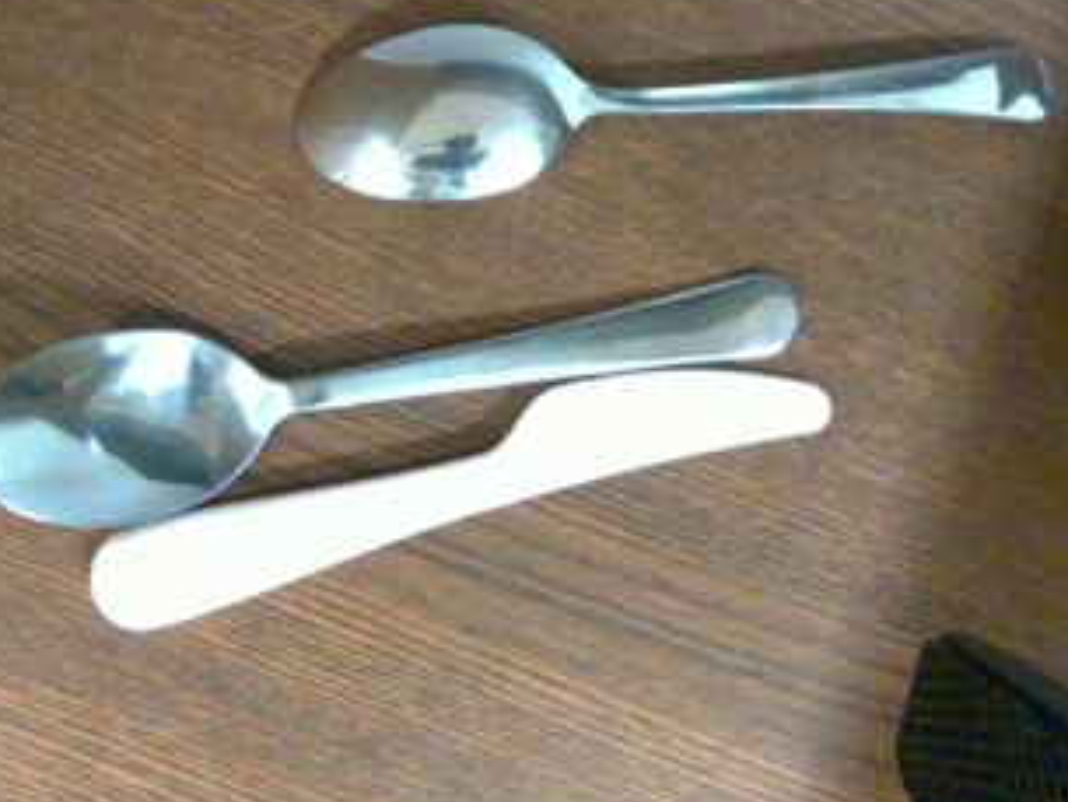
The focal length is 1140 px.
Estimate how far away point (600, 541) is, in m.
0.265
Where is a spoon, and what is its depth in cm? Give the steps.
Location: (435, 120)
Endpoints: (302, 112), (1045, 112)
Size in the image = 1045 − 302 = 743 px
Actual size ≈ 18.9 cm
Distance = focal length × actual size ÷ size in the image = 1140 × 18.9 ÷ 743 = 29.0 cm
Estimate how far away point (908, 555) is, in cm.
27.2
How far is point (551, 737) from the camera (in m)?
0.258
